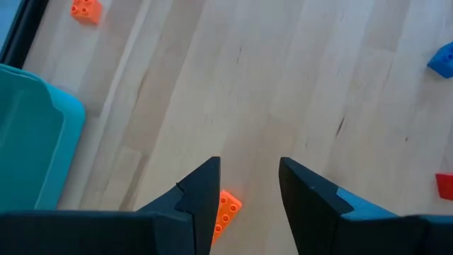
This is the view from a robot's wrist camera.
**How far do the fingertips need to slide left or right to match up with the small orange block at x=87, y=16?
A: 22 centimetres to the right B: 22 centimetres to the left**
B: 22 centimetres to the left

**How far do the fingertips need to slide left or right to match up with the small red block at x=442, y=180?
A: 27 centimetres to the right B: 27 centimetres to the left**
A: 27 centimetres to the right

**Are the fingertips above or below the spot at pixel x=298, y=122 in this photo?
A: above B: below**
B: below

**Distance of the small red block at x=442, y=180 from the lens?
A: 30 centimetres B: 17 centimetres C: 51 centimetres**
A: 30 centimetres

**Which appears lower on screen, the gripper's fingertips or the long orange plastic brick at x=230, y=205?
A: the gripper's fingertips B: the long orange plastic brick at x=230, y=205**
B: the long orange plastic brick at x=230, y=205

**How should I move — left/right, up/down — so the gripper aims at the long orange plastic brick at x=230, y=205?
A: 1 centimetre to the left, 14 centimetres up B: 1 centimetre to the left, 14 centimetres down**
B: 1 centimetre to the left, 14 centimetres down

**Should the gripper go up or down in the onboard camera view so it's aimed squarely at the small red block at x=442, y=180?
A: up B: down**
B: down

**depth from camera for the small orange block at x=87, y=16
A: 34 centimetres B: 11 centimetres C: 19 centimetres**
A: 34 centimetres

